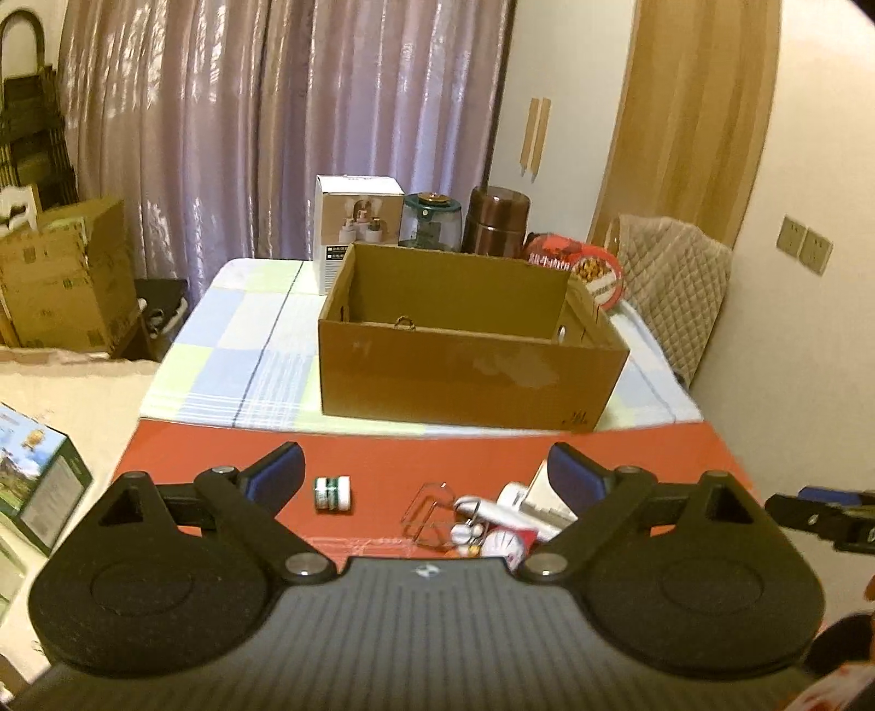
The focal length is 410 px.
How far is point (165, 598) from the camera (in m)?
0.044
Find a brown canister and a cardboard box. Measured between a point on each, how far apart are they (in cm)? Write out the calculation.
Brown canister: at (496, 218), depth ≈ 67.4 cm
Cardboard box: at (424, 337), depth ≈ 39.3 cm
Gap in the image plane ≈ 24.5 cm
Depth gap = 67.4 - 39.3 = 28.1 cm
Straight-line distance = sqrt(gap in the image plane^2 + depth gap^2) = sqrt(24.5^2 + 28.1^2) = 37.3 cm
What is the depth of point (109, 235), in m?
0.855
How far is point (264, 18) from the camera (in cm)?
100.9
